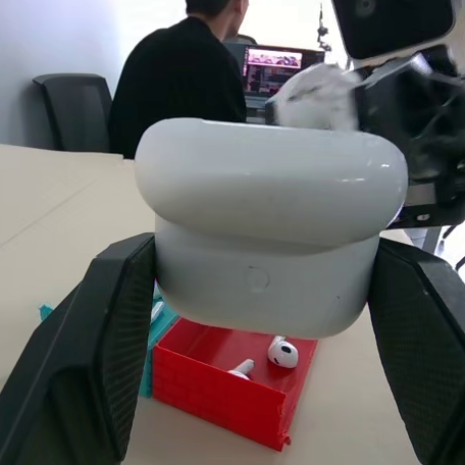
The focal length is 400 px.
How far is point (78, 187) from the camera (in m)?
0.60
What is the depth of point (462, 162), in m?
0.13
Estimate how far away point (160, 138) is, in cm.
8.5
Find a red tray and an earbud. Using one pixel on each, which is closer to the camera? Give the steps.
Red tray: at (206, 396), depth: about 21.9 cm
Earbud: at (283, 353), depth: about 27.3 cm
Compare the depths: 21.9 < 27.3
Closer: red tray
